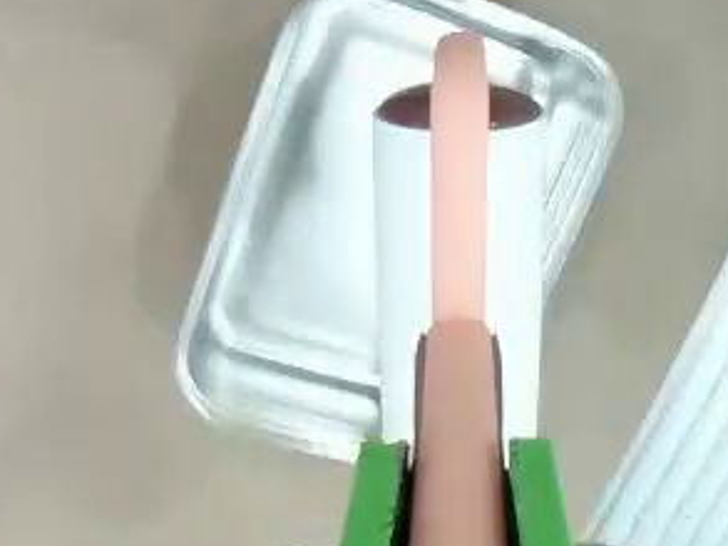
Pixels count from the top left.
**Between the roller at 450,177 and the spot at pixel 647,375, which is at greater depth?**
the spot at pixel 647,375

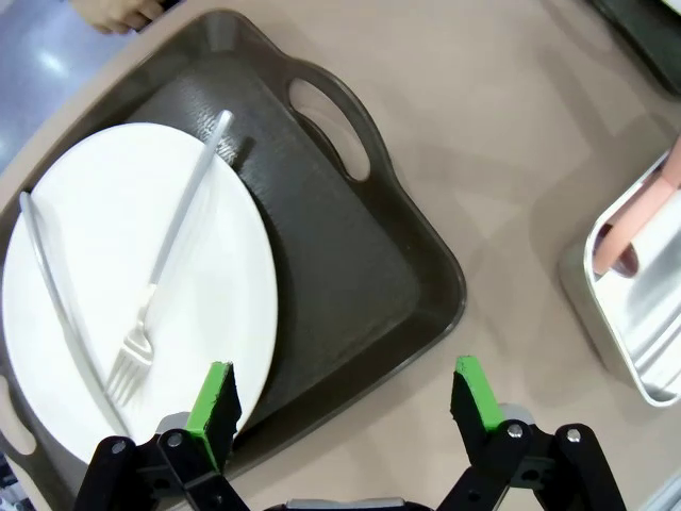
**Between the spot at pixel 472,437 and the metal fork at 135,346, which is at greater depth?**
the metal fork at 135,346

